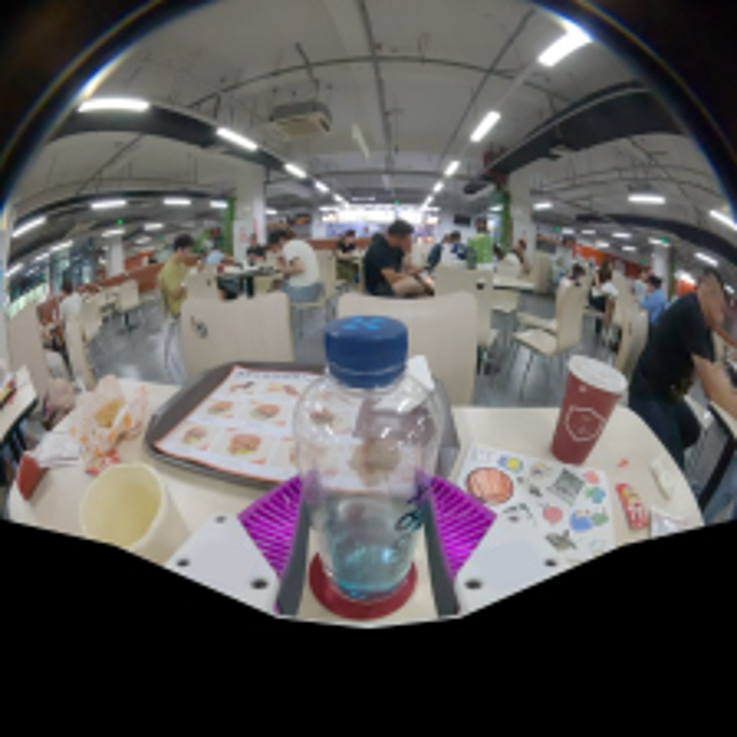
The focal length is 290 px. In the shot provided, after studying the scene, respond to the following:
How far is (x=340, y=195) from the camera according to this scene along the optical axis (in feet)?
22.674

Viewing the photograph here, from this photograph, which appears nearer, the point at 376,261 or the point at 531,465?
the point at 531,465

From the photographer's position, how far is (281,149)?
14.376 feet

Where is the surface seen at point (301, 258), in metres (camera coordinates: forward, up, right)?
(2.388, 0.968, -0.618)

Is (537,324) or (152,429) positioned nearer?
(152,429)

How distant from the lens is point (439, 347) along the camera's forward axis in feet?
2.169

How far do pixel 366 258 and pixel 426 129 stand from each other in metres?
3.709

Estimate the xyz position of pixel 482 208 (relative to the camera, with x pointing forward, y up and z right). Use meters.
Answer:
(6.704, 4.410, 3.117)

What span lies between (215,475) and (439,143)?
20.675 ft

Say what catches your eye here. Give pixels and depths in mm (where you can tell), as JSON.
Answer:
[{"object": "red paper cup", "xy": [587, 409], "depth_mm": 255}, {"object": "round red coaster-like disc", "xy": [363, 610], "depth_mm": 157}, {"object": "pale yellow cup", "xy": [126, 505]}, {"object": "grey tray", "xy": [238, 426], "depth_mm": 366}, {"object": "white table", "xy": [528, 445], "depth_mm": 337}, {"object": "blue cap", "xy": [366, 350], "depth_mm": 85}]

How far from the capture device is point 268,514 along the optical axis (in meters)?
0.095

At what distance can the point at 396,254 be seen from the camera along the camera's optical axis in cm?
240.4

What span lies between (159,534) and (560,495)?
0.376m

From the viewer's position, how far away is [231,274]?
223.1cm

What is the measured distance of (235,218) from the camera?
242.05 inches

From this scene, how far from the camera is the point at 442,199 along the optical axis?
269.55 inches

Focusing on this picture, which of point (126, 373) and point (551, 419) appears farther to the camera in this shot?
point (126, 373)

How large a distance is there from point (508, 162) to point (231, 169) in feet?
20.600
